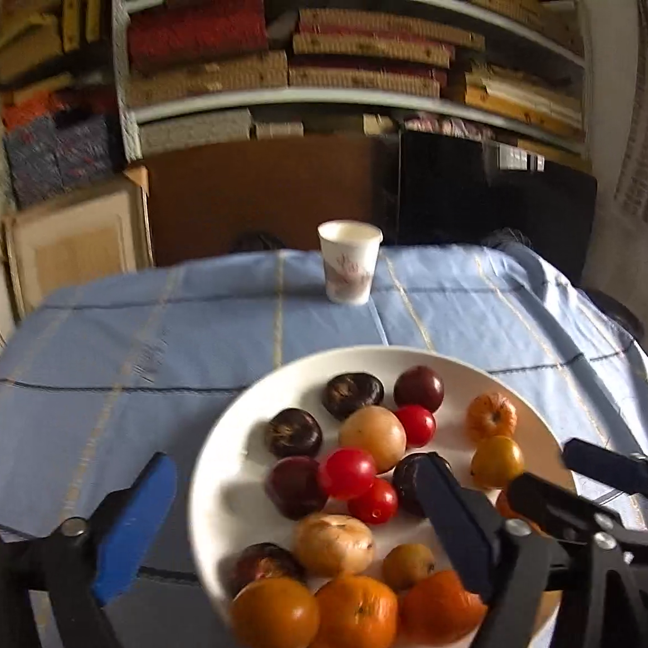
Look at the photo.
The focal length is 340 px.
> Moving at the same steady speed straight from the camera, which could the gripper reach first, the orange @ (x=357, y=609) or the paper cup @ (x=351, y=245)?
The orange
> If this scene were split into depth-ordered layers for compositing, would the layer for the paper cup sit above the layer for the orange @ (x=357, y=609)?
No
